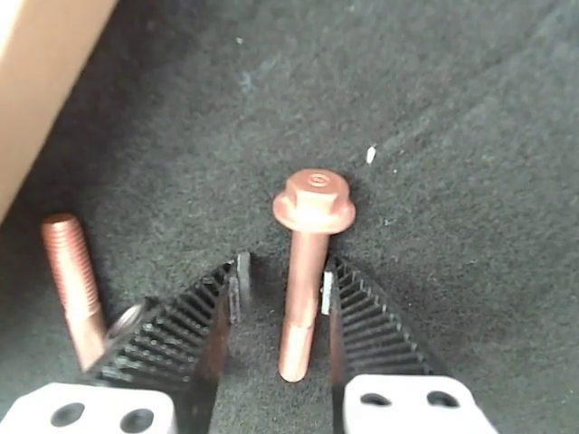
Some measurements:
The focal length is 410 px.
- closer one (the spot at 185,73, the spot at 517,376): The spot at 185,73
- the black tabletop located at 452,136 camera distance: 4.8 inches
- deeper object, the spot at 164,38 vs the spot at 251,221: The spot at 251,221
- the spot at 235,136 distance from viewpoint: 5.0 inches
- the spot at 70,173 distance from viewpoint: 5.3 inches
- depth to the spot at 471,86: 4.6 inches
